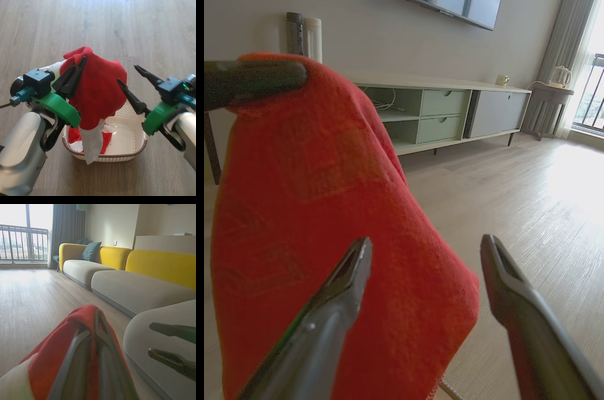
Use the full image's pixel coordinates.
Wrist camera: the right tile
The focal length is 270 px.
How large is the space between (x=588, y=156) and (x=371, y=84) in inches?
97.09

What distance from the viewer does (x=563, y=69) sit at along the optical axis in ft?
8.99

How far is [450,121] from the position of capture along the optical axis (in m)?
1.73

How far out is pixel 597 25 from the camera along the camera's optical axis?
2.76 meters

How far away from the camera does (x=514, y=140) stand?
2.79 metres

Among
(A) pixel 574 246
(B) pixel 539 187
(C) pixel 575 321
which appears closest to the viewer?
(C) pixel 575 321

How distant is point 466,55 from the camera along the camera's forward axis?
7.125ft

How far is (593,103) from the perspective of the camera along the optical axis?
3.13m

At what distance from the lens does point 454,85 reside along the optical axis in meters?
1.59

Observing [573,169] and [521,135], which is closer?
[573,169]

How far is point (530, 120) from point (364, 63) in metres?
2.22

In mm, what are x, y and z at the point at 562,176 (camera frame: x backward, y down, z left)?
(-1976, -172, -1187)

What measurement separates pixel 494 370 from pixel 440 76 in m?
1.96

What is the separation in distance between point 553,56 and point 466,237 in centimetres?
297.1

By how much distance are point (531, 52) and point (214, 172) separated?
10.196 feet

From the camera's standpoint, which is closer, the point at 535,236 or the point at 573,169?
the point at 535,236

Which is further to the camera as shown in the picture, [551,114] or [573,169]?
[551,114]

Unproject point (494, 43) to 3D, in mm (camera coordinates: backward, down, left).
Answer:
(-2364, -1391, -804)

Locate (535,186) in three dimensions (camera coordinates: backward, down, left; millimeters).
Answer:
(-1741, -85, -859)

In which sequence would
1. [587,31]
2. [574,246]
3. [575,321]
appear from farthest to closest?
[587,31] > [574,246] > [575,321]

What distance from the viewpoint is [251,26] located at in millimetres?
1184

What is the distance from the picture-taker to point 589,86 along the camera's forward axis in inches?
122.42

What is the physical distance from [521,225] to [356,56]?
4.195 ft
